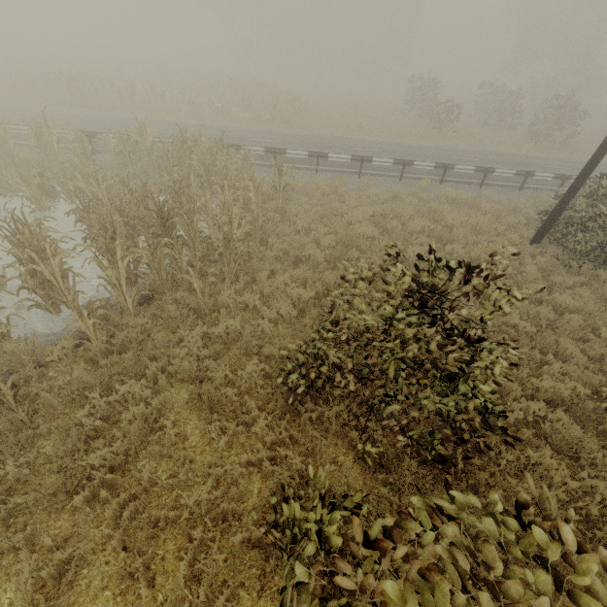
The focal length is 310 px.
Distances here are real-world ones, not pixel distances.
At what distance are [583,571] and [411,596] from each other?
0.98 meters

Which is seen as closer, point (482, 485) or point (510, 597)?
point (510, 597)

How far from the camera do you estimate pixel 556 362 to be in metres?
6.57

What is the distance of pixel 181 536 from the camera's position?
4003 mm

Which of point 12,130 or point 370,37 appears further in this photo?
point 370,37

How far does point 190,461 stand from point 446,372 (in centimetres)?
388

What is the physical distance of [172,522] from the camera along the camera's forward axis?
13.5ft

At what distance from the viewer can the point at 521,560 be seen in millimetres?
3910

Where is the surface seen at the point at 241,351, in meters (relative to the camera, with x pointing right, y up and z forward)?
(-1.23, -0.94, 6.14)

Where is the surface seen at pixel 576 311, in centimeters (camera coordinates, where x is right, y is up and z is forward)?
(695, -20, 791)

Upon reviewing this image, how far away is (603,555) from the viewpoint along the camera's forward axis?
1.85 meters

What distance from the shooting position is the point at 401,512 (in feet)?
7.24

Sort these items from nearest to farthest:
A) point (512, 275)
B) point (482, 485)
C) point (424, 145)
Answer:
point (482, 485)
point (512, 275)
point (424, 145)

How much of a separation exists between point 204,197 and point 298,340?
5.48 meters

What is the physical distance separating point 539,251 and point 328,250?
720cm

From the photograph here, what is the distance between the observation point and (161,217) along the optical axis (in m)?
7.47

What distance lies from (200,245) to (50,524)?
19.5 ft

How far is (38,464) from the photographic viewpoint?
449 cm

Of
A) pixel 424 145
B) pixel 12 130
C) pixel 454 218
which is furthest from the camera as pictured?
pixel 424 145

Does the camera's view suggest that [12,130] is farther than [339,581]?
Yes

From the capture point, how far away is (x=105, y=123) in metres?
17.2
